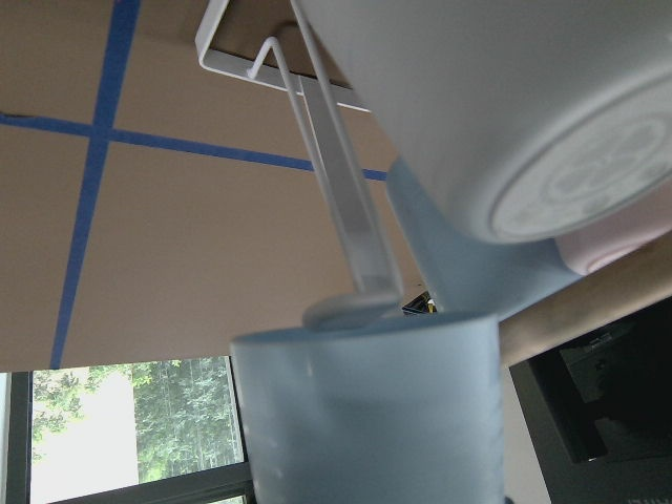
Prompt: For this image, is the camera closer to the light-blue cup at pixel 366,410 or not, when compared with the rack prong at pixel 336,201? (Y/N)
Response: Y.

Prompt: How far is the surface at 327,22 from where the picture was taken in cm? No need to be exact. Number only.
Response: 10

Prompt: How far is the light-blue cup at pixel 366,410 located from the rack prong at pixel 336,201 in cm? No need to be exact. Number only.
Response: 9

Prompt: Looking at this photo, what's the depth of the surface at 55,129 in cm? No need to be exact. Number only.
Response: 25

